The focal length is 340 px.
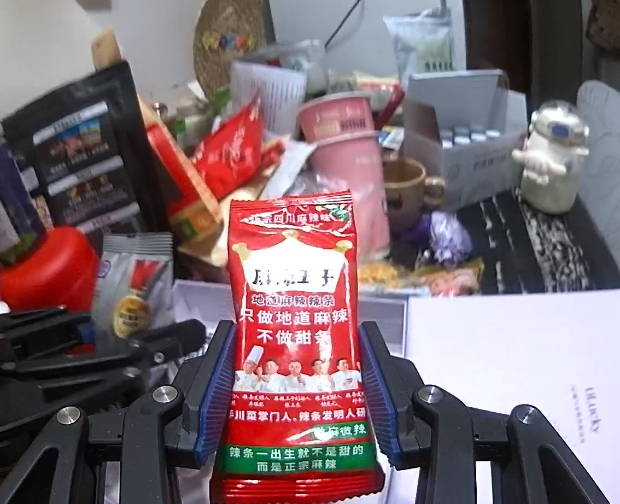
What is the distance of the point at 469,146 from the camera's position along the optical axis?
406 mm

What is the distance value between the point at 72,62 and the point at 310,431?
0.530 meters

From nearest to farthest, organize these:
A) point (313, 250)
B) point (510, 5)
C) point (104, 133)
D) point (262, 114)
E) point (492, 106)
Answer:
1. point (313, 250)
2. point (104, 133)
3. point (262, 114)
4. point (492, 106)
5. point (510, 5)

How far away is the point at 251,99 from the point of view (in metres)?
0.434

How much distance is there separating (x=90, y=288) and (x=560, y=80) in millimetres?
3521

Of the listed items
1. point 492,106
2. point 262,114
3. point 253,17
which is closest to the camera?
point 262,114

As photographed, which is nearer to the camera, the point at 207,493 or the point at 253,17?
the point at 207,493

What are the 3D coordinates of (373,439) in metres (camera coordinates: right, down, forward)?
(0.021, 0.061, 0.096)

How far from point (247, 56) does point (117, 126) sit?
0.269 m

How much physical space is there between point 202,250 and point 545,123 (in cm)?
47.2

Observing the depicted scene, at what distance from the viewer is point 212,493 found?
0.273 feet

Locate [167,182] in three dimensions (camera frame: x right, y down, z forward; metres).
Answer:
(-0.134, -0.065, 0.294)

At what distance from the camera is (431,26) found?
0.431m

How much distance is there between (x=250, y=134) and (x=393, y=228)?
21.7 cm

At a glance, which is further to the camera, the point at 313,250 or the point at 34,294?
the point at 34,294

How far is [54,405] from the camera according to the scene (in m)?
0.078

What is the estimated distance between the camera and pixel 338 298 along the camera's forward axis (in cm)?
12.7

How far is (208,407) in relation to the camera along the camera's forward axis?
0.250 ft

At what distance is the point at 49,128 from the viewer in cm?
23.0

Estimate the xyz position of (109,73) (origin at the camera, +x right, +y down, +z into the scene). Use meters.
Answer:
(-0.183, -0.163, 0.237)

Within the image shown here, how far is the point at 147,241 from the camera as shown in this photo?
0.505 feet

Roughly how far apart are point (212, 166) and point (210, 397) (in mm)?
381

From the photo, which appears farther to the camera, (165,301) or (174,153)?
(174,153)
